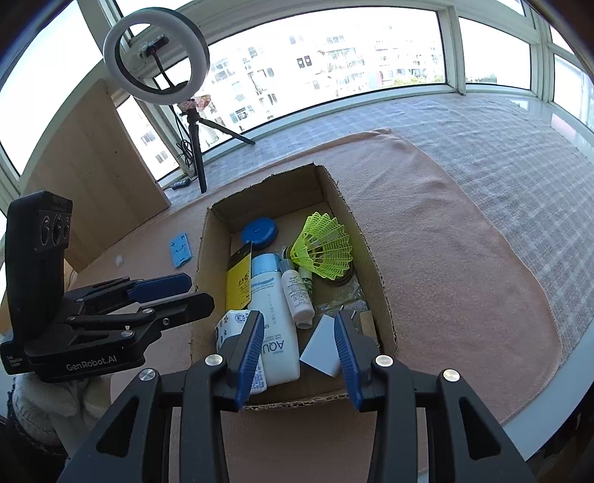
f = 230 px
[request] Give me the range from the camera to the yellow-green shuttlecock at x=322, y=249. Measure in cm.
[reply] 22.2
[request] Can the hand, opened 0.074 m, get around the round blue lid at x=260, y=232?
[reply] yep
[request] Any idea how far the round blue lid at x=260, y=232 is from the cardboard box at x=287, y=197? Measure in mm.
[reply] 62
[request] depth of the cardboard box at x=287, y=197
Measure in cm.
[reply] 30.6
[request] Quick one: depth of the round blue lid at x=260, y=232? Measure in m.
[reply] 0.295
